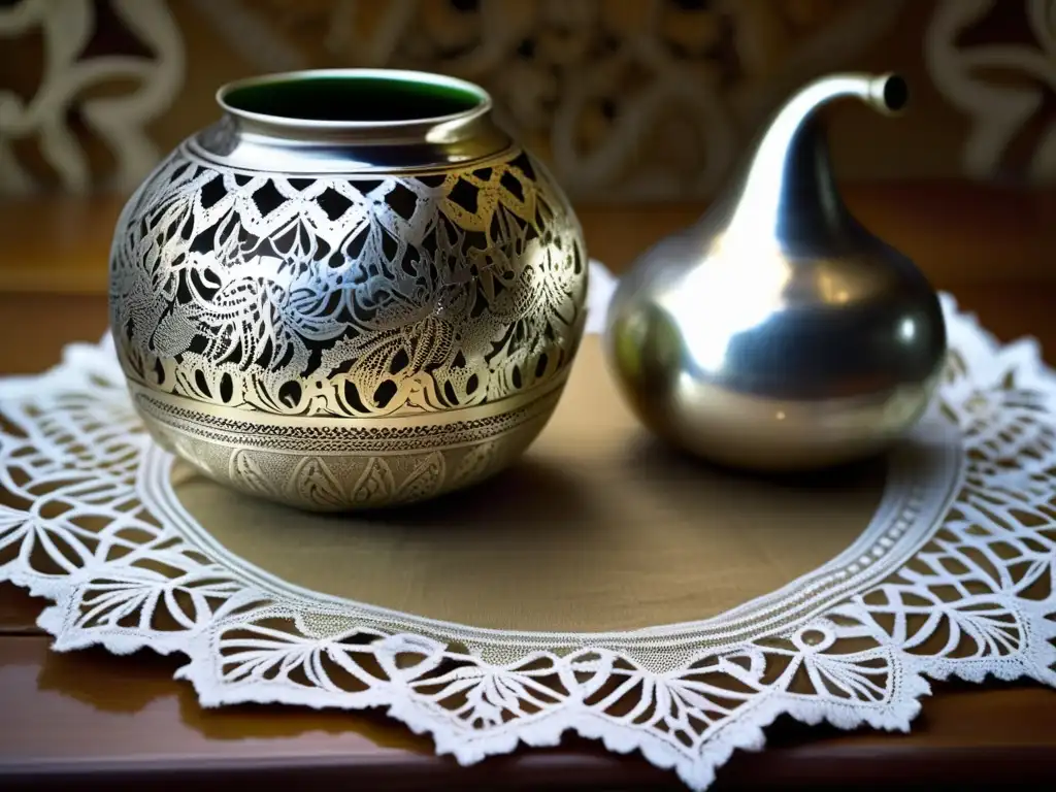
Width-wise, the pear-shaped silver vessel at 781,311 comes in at 88 mm.
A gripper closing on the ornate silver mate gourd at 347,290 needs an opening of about 118 mm.
